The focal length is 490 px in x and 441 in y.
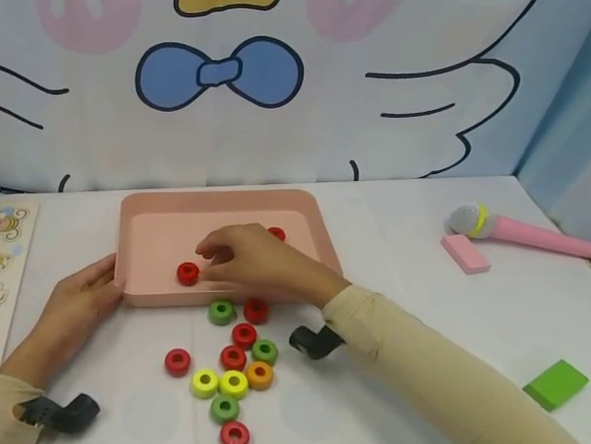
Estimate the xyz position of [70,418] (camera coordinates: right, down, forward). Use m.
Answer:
(-0.205, 0.202, 0.429)

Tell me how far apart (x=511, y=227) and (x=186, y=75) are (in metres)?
0.48

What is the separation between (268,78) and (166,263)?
0.960 feet

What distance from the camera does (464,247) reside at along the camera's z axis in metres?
0.70

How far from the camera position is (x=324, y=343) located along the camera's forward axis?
505mm

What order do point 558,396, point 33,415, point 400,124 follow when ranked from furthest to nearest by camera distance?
1. point 400,124
2. point 558,396
3. point 33,415

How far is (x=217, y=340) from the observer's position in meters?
0.55

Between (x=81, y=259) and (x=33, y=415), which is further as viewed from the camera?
(x=81, y=259)

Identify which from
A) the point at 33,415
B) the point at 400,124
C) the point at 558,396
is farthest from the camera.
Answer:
the point at 400,124

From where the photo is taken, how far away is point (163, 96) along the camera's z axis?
0.60 metres

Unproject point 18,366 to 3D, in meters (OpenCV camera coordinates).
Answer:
(-0.254, 0.150, 0.420)

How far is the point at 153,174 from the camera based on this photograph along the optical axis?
704 mm

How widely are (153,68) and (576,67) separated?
0.55m

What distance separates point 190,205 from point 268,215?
107 mm

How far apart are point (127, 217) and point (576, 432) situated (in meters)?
0.53

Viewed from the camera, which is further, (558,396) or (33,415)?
(558,396)

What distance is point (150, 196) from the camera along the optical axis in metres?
0.63

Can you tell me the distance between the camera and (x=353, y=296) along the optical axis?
0.48 meters

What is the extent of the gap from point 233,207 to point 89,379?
29.8 centimetres

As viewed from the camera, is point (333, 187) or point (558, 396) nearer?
point (558, 396)

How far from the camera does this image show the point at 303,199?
686mm

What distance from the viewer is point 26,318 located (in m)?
0.52

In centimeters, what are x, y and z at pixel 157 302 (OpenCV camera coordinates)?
(-15.8, 10.5, 55.5)
